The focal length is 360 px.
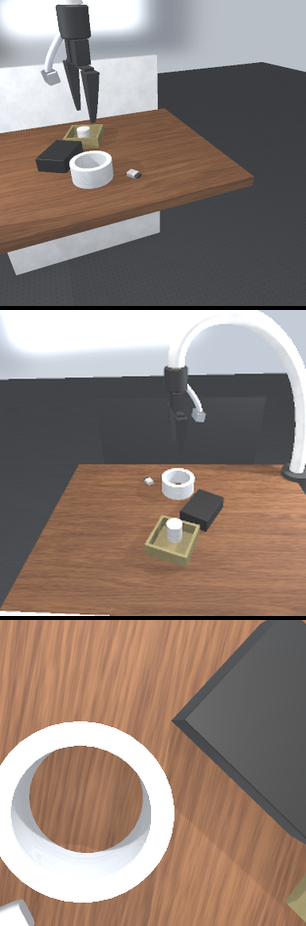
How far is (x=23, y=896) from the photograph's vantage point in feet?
0.793

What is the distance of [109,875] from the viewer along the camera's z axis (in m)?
0.200

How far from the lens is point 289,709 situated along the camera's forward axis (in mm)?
209

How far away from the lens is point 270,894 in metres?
0.264

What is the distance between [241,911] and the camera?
0.263 m

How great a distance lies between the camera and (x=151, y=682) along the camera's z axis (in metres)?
0.235

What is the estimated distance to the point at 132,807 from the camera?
24.3cm

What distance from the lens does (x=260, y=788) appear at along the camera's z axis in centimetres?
21.3
